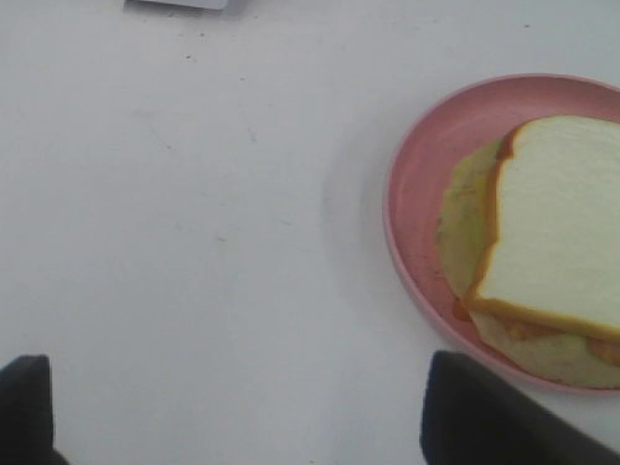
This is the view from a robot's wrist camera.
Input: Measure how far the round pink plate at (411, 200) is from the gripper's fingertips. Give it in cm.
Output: About 30.8 centimetres
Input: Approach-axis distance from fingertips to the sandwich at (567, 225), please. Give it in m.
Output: About 0.216 metres
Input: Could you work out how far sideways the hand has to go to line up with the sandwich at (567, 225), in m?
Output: Right 0.184 metres
